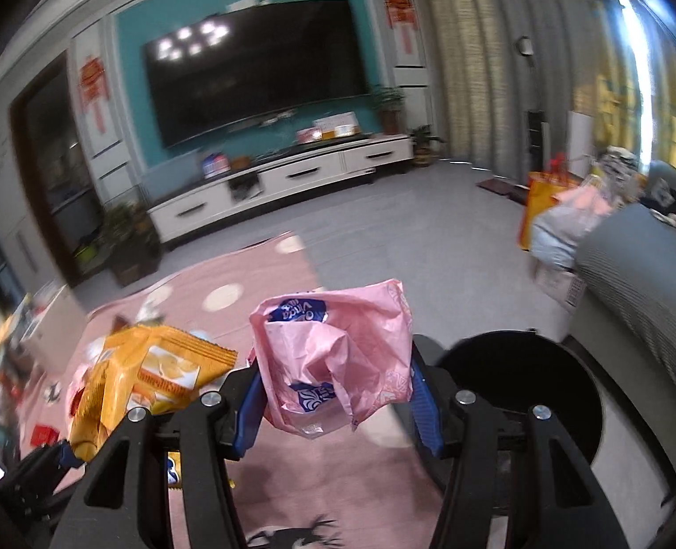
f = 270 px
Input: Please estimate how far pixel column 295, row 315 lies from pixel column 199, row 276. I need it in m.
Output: 0.525 m
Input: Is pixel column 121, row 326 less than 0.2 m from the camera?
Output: no
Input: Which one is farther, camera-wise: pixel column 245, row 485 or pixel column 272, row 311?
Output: pixel column 245, row 485
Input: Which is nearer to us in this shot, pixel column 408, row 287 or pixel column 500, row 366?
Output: pixel column 500, row 366
